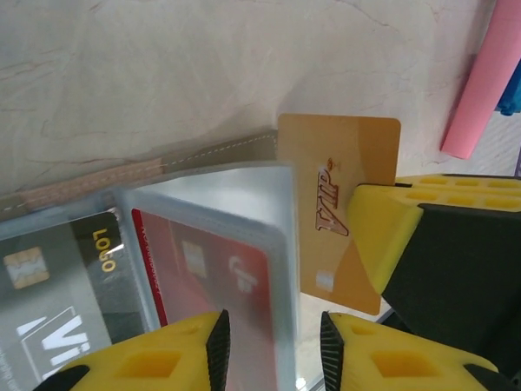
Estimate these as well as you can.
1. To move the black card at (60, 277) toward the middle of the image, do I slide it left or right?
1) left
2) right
2) right
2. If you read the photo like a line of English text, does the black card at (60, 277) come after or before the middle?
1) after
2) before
2) before
